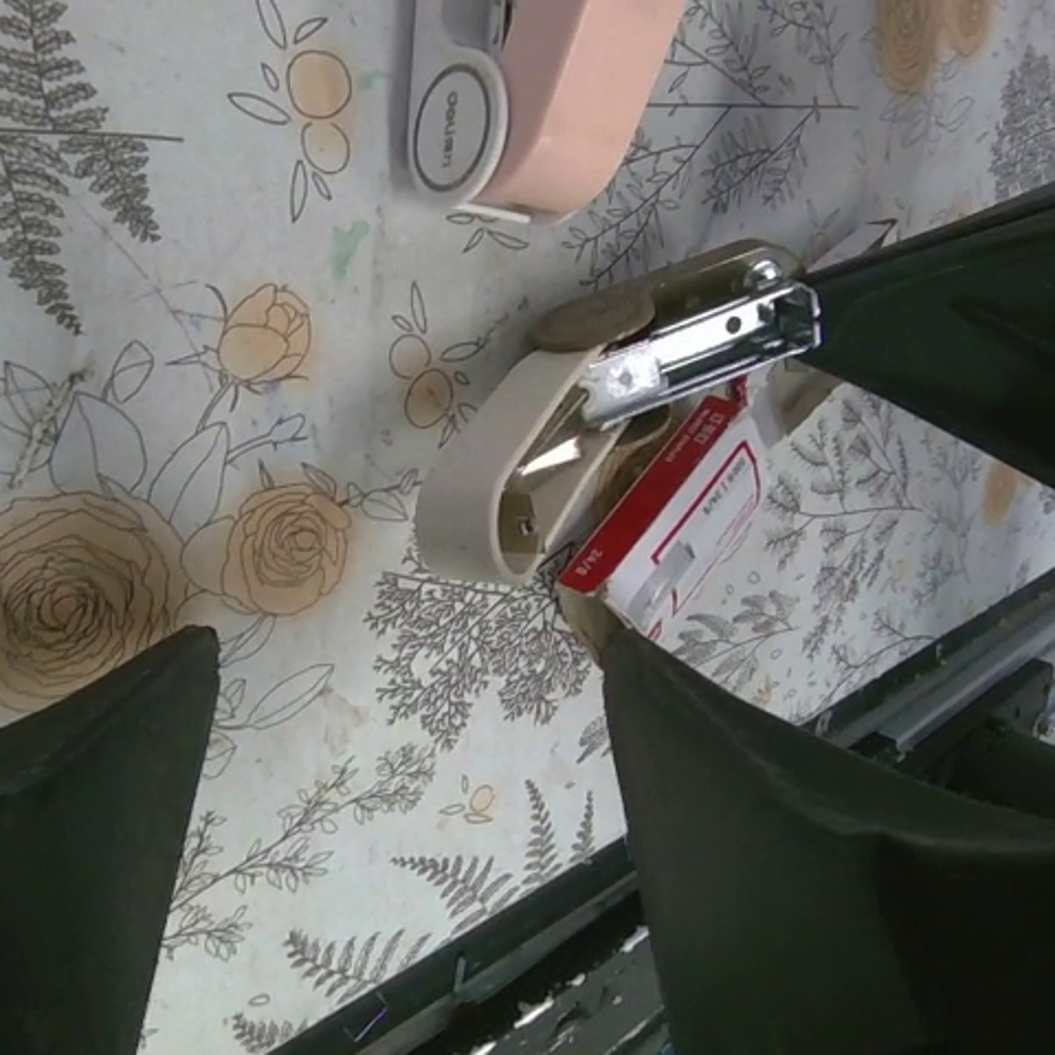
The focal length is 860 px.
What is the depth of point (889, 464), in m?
0.312
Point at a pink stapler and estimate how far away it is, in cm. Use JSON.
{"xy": [532, 89], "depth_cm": 13.6}
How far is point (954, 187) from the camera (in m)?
0.296
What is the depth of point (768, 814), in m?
0.077
